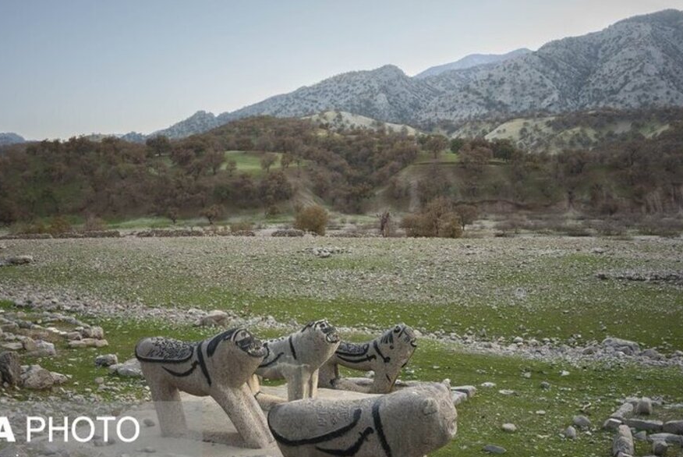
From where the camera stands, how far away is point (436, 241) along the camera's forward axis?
3465 centimetres

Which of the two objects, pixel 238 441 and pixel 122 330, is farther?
pixel 122 330

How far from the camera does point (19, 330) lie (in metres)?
14.9

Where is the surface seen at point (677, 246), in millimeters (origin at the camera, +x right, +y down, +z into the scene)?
(20050, 1068, 33394)

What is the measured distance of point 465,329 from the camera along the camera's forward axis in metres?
18.2

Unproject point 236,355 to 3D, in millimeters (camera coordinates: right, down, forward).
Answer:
(-1517, 1836, 8034)

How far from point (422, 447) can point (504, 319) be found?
14.3 m

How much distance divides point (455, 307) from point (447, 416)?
1529cm

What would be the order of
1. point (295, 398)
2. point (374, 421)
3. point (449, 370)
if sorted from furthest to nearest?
point (449, 370), point (295, 398), point (374, 421)

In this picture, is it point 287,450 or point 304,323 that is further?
point 304,323

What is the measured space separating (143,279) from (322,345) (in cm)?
1733

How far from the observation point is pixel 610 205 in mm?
72185

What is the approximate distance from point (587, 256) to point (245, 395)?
24.2 meters

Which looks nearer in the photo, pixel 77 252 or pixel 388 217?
pixel 77 252

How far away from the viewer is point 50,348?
1337 cm

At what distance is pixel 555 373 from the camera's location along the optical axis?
44.3 feet

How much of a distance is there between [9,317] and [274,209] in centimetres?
5683

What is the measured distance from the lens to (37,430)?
28.6 feet

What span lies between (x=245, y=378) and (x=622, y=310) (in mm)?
16254

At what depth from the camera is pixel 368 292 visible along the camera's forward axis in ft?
75.7

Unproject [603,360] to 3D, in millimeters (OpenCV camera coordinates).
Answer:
(6982, 3521, 14735)

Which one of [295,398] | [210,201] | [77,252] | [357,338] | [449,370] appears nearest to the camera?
[295,398]

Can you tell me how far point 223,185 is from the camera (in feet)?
259
